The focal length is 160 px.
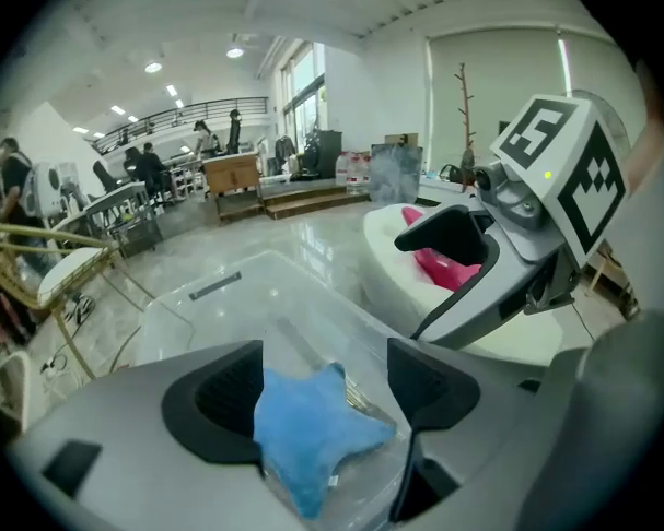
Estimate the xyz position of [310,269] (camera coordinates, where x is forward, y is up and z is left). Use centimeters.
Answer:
(95.9, -2.3, 12.8)

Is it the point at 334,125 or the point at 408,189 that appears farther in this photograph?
the point at 334,125

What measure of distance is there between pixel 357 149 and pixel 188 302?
3556 mm

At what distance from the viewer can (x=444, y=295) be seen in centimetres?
33.3

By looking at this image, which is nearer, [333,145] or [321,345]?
[321,345]

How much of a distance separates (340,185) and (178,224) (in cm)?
246.4

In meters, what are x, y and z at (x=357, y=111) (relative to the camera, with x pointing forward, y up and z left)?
(2.430, 2.927, -0.494)

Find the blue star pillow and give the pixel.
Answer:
(309, 432)

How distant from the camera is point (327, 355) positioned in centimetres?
51.5

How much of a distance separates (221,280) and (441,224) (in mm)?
549

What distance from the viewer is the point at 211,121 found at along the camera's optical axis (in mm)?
4433

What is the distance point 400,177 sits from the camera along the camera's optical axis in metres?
1.858

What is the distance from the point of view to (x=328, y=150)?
2.666 meters

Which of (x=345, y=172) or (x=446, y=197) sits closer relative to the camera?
(x=446, y=197)

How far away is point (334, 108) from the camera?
9.301ft

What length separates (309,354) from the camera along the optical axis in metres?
0.535

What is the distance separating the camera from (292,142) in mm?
5409

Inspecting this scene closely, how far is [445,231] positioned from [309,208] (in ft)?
6.551
